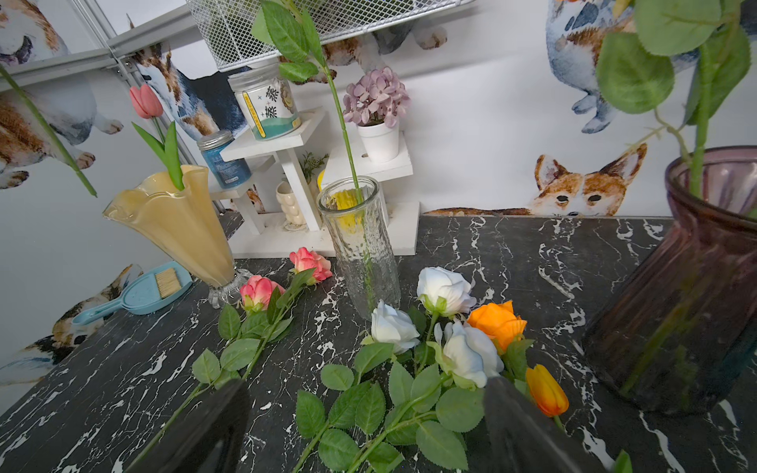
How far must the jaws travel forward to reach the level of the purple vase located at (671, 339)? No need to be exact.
0.10 m

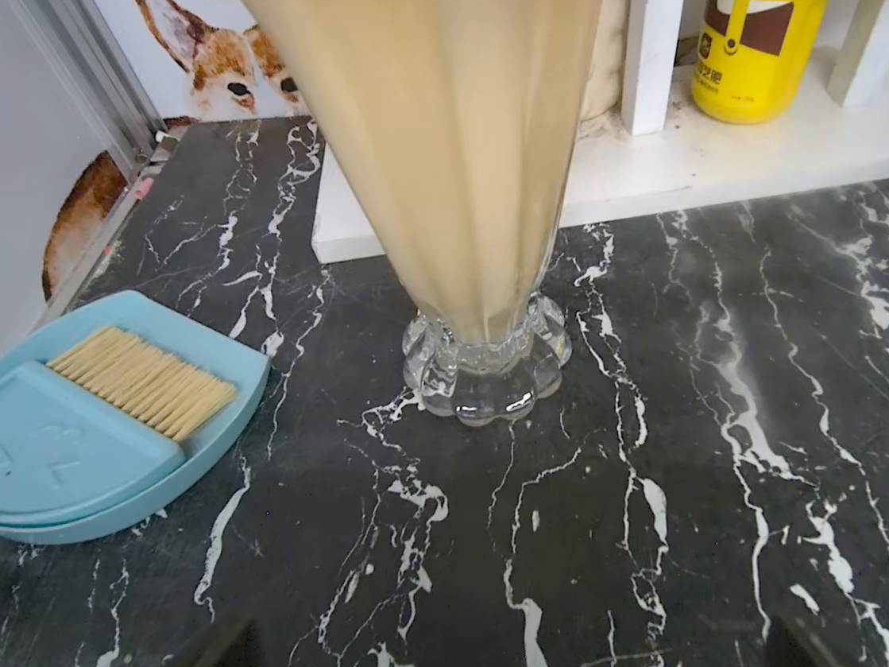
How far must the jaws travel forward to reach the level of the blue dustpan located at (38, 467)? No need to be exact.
0.13 m

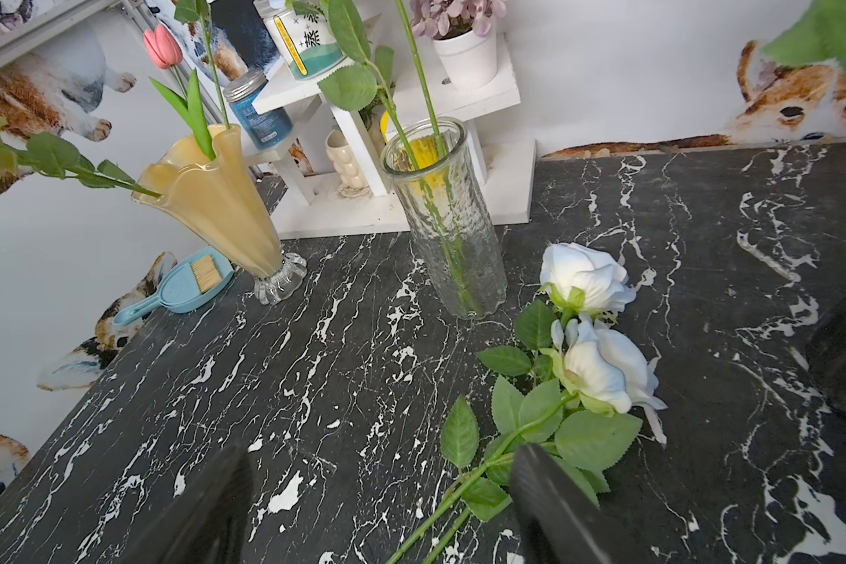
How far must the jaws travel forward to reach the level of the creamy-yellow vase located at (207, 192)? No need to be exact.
0.37 m

